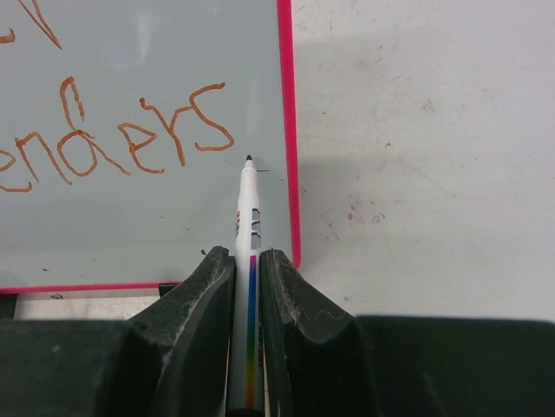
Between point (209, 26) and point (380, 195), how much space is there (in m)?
0.200

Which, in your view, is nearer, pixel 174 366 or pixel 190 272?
pixel 174 366

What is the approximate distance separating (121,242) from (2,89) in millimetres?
112

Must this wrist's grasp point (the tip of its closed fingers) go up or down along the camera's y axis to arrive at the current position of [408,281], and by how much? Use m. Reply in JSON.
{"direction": "down", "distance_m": 0.036}

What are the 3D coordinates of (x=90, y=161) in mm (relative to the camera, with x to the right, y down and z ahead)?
(-105, -26, 204)

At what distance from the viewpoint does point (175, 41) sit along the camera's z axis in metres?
0.162

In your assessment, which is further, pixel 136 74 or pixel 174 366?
pixel 136 74

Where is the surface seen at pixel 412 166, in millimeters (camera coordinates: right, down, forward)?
(111, -35, 318)

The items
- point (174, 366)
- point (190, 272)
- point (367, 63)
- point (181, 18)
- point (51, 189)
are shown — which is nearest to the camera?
point (174, 366)

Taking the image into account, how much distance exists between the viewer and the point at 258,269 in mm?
126

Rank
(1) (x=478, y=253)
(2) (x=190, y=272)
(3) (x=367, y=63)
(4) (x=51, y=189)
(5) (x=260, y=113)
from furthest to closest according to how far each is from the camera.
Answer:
(3) (x=367, y=63) → (1) (x=478, y=253) → (2) (x=190, y=272) → (4) (x=51, y=189) → (5) (x=260, y=113)

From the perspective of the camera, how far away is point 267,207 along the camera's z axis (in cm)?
22.5

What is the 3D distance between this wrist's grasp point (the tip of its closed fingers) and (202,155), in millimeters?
76

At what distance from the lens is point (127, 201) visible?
222 mm

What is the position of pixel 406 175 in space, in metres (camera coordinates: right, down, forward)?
(0.105, -0.027, 0.315)

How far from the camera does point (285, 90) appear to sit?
0.178m

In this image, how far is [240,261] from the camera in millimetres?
127

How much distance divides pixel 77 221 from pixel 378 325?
9.54 inches

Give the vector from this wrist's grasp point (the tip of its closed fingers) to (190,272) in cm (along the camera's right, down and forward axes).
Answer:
(-5.0, 2.7, 11.5)

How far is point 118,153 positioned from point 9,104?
58 mm

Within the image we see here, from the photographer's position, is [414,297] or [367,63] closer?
[414,297]

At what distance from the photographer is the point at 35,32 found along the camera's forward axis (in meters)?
0.159

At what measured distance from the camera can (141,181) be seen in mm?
213

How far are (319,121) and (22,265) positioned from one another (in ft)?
0.867

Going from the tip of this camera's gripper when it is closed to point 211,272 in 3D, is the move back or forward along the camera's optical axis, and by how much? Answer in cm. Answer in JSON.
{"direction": "back", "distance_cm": 4.1}

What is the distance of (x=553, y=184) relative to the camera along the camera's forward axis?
0.304 meters
